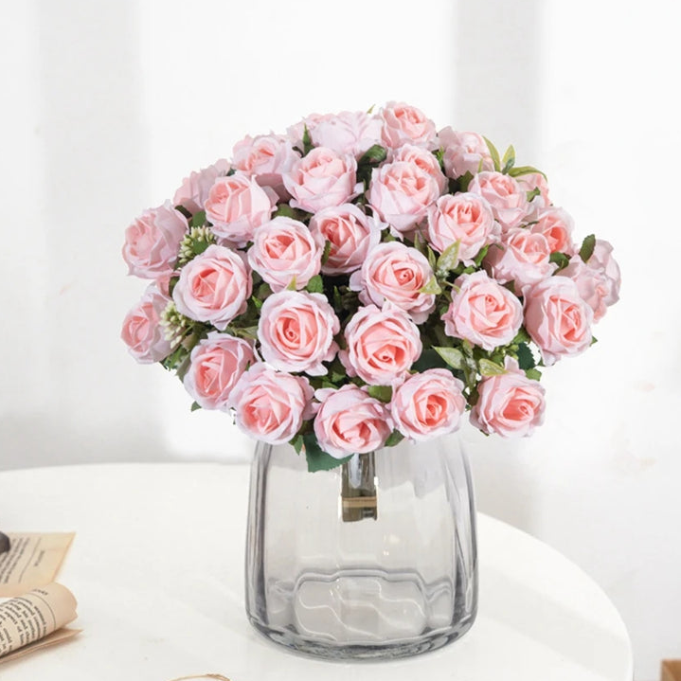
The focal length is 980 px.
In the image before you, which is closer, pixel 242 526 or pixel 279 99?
pixel 242 526

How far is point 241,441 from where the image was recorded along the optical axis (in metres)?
1.59

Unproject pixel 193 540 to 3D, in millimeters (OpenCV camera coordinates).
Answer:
(-173, 235, 1161)

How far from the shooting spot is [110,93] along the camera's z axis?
1.48 meters

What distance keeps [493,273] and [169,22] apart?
2.87ft

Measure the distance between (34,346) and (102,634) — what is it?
74 cm

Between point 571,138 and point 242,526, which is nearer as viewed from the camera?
point 242,526

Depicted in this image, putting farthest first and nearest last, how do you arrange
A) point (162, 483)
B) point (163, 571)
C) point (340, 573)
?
point (162, 483)
point (163, 571)
point (340, 573)

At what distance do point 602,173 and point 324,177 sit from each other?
0.82m

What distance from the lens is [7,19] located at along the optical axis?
1462 mm

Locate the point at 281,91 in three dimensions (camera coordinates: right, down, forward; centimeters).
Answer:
(-9, -37, 147)

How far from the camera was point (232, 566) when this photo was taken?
1.08m

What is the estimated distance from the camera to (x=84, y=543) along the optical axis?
45.9 inches

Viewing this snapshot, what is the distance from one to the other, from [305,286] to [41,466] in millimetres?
1036

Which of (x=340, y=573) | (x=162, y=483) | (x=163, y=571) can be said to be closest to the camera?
(x=340, y=573)

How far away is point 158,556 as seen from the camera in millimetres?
1114

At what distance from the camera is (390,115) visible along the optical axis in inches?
32.9

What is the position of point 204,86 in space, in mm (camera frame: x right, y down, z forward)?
(-204, -379, 1469)

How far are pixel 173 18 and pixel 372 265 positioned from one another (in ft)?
2.88

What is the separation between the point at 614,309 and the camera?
1499mm

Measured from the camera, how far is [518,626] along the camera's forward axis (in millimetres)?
943

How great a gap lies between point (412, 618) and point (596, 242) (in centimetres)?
36

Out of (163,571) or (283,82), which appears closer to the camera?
(163,571)
